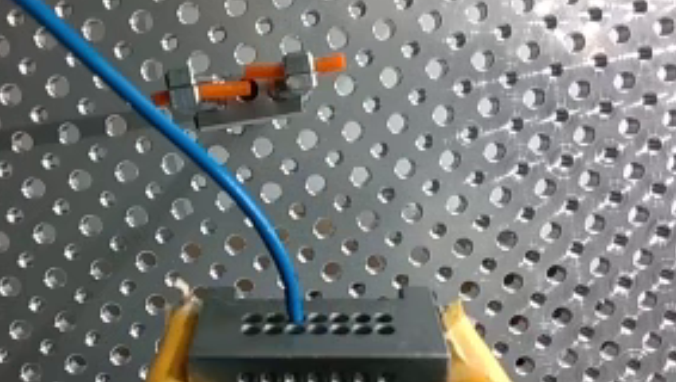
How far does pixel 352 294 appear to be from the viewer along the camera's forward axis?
324 millimetres

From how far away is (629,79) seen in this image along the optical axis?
0.328 m

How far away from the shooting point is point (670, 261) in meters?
0.336

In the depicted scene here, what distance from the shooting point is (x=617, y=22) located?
32.2 centimetres

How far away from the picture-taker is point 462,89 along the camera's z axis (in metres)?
0.323

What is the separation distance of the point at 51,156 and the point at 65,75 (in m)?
0.035

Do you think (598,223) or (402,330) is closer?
(402,330)

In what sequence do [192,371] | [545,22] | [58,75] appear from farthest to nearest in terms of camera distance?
[545,22] > [58,75] > [192,371]

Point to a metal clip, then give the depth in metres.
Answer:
[209, 96], 0.151 metres

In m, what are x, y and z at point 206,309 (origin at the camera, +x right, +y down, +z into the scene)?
(-0.023, 0.020, 0.123)

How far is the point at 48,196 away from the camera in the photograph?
1.003 ft

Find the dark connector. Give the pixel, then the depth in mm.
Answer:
[318,337], 115 mm

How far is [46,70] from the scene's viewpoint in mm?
301

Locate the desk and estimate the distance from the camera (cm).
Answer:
(572, 163), 32.7 cm

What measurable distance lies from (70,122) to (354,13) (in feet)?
0.426

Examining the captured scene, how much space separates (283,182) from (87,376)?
0.406 feet

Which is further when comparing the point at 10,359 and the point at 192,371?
the point at 10,359

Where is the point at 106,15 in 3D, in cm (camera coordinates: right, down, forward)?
(-9.6, -7.3, 30.0)

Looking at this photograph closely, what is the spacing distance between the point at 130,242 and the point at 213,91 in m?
0.179

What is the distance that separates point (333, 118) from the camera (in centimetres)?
31.5

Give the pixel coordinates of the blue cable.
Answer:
(259, 216)
